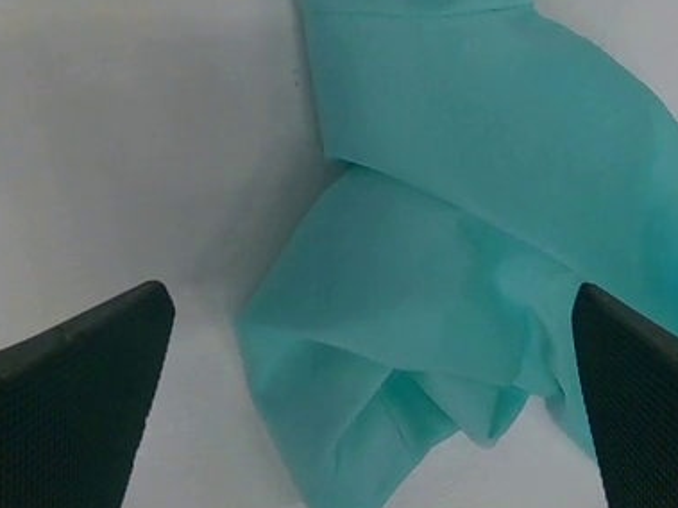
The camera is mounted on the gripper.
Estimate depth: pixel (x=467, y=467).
34.9 cm
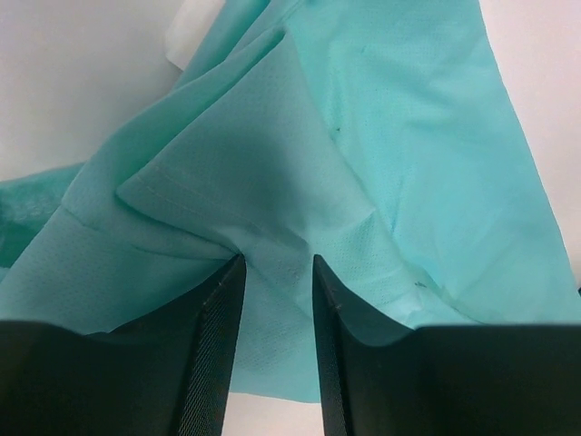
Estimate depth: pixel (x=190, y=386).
7.0 cm
